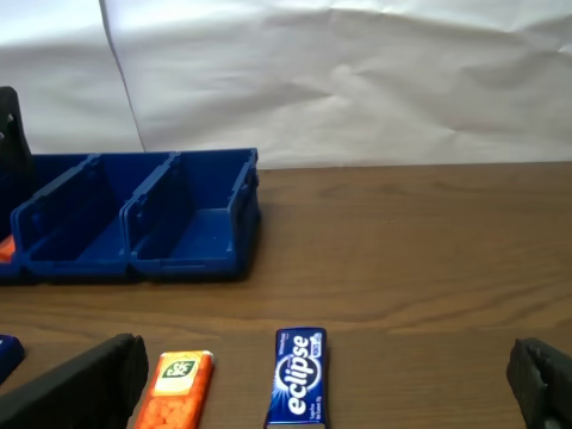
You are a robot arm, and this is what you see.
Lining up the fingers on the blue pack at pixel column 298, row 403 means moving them 0.023 metres left and 0.144 metres down.
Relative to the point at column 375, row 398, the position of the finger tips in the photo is higher.
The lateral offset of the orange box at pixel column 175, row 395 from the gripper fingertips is 0.105 metres left.
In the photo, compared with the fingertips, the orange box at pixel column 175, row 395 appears lower.
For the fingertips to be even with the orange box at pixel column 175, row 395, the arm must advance 0.096 metres.
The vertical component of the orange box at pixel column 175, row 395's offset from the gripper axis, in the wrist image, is 0.152 metres down.
